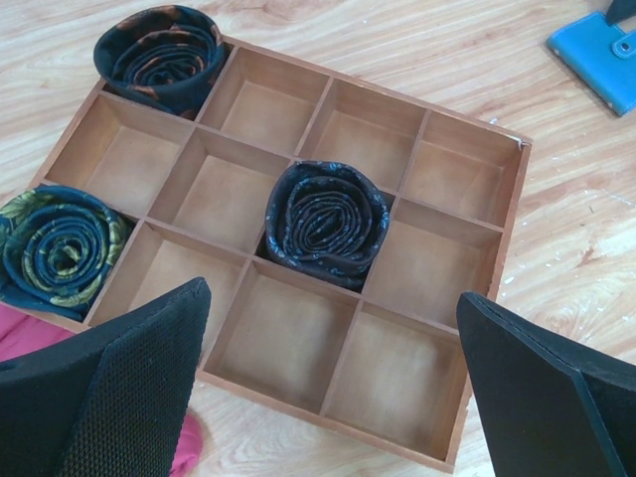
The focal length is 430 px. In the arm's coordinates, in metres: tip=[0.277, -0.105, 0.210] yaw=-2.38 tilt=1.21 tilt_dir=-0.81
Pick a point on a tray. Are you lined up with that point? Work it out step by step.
Tray: pixel (343, 357)
Where the gripper would land if lowered vertically: (328, 348)
Offset right in the image ≈ 0.012 m
Offset up in the image ≈ -0.008 m
Image right, in the arm's axes = (cos(yaw), sin(yaw)) = (cos(-2.38), sin(-2.38)) = (-0.724, -0.690)
Image up, in the arm's axes = (-sin(yaw), cos(yaw)) = (0.690, -0.724)
Move = offset right × image right + offset up × image up = 0.012 × (-0.724, -0.690) + (-0.008) × (0.690, -0.724) = (-0.014, -0.002) m
Goal = tip + move = (0.277, -0.105) + (-0.014, -0.002) = (0.263, -0.107) m
Length of the move = √((-0.014)² + (-0.002)²) = 0.014 m
Lined up (within 0.02 m)? 0.014 < 0.02, so yes
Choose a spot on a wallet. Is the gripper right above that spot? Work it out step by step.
Wallet: pixel (606, 55)
Where the gripper would land if lowered vertically: (328, 348)
Offset right in the image ≈ 0.260 m
Offset up in the image ≈ 0.279 m
Image right, in the arm's axes = (cos(yaw), sin(yaw)) = (cos(-2.38), sin(-2.38)) = (-0.724, -0.690)
Image up, in the arm's axes = (-sin(yaw), cos(yaw)) = (0.690, -0.724)
Move = offset right × image right + offset up × image up = 0.260 × (-0.724, -0.690) + 0.279 × (0.690, -0.724) = (0.004, -0.381) m
Goal = tip + move = (0.277, -0.105) + (0.004, -0.381) = (0.281, -0.486) m
Length of the move = √(0.004² + (-0.381)²) = 0.381 m
Lined up (within 0.02 m)? 0.381 ≥ 0.02, so no
